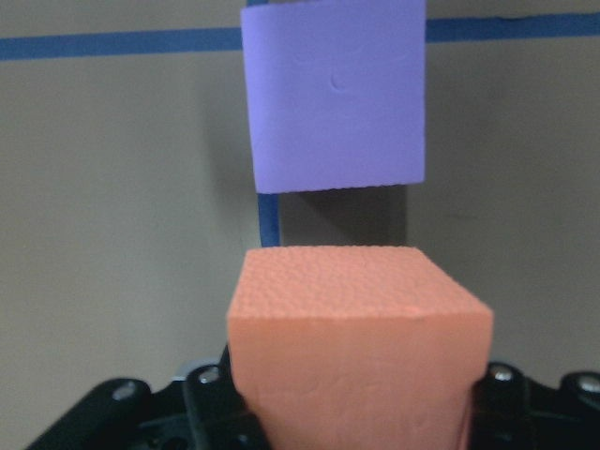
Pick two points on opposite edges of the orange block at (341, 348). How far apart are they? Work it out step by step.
Physical span: about 5.8 cm
Endpoints: (230, 348), (488, 348)
Apparent span = 488 - 230 = 258 px
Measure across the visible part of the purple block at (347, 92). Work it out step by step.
Physical span: about 5.7 cm
Endpoints: (248, 100), (423, 87)
Apparent span = sqrt((423 - 248)^2 + (100 - 87)^2) = 175 px
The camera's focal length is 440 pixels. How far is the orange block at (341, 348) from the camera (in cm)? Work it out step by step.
Distance = focal length * physical span / apparent span = 440 * 5.8 / 258 = 9.9 cm
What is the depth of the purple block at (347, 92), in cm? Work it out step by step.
Distance = focal length * physical span / apparent span = 440 * 5.7 / 175 = 14.3 cm
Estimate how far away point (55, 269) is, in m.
0.229
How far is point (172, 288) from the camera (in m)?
0.229
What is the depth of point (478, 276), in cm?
22.2
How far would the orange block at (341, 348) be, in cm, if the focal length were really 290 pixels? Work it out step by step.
Distance = focal length * physical span / apparent span = 290 * 5.8 / 258 = 6.5 cm
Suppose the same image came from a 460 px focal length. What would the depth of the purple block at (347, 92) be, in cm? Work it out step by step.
Distance = focal length * physical span / apparent span = 460 * 5.7 / 175 = 15.0 cm
